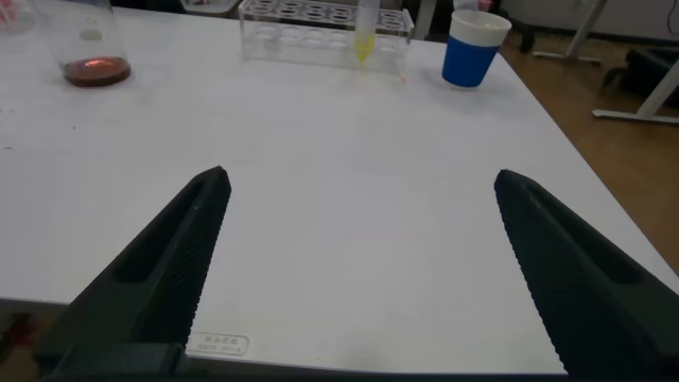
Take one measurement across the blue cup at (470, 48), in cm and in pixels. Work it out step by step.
Physical size ≈ 6.4 cm
Endpoints: (448, 45), (496, 53)
Size in the image = √((496 - 448)² + (53 - 45)²) = 49 px
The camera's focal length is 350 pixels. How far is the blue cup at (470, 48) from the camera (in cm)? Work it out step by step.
Depth = focal length × physical size / size in the image = 350 × 6.4 / 49 = 45.7 cm
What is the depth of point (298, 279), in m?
0.250
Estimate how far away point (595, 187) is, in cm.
36.5
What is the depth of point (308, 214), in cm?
29.7
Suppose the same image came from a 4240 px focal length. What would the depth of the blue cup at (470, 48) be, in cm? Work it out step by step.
Depth = focal length × physical size / size in the image = 4240 × 6.4 / 49 = 553.8 cm
